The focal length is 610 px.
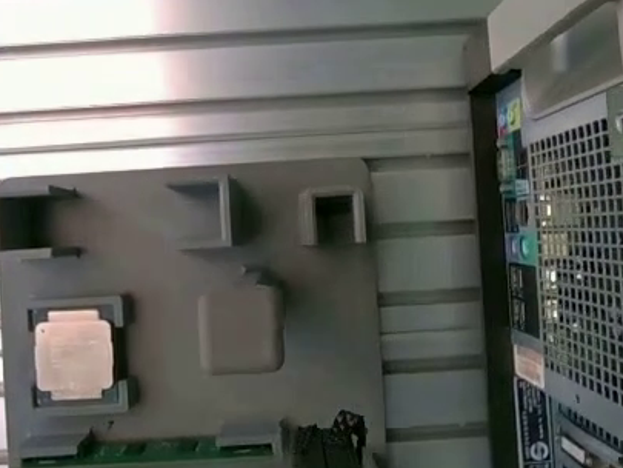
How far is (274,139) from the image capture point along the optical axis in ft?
1.178

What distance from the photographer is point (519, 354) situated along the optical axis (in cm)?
33.8

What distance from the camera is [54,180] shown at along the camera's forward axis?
349 millimetres

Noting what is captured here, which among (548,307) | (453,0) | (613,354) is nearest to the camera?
(613,354)

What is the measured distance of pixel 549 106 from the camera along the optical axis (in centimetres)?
28.2

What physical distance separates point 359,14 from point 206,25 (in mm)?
91

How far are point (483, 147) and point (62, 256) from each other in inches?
9.51

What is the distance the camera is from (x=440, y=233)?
365mm

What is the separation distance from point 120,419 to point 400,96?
25.0cm

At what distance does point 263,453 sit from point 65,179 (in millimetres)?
192

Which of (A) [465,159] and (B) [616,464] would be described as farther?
(A) [465,159]

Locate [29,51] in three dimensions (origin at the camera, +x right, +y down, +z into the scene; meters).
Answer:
(-0.169, -0.109, 0.354)

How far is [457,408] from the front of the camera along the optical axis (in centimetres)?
36.4

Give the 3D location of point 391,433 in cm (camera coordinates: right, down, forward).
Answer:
(4.7, 11.7, 36.3)

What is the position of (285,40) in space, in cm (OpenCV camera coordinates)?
(-1.6, -11.5, 36.0)

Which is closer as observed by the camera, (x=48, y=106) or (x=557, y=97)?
(x=557, y=97)

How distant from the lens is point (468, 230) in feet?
1.203

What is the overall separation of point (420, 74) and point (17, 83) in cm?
24.0

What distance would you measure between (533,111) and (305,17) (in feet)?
0.472

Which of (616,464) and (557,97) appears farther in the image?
(557,97)

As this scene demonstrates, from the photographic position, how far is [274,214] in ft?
1.160

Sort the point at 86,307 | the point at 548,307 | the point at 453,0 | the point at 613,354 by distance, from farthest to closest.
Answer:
the point at 453,0 > the point at 86,307 > the point at 548,307 > the point at 613,354

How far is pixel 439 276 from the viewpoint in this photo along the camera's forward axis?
0.364 meters
